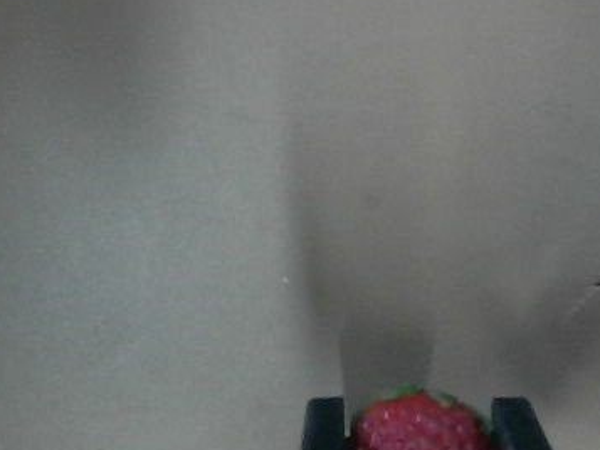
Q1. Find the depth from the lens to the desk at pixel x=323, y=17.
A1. approximately 13.9cm

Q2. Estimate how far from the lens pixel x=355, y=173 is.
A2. approximately 15.0cm

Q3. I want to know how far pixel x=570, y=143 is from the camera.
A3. approximately 14.7cm

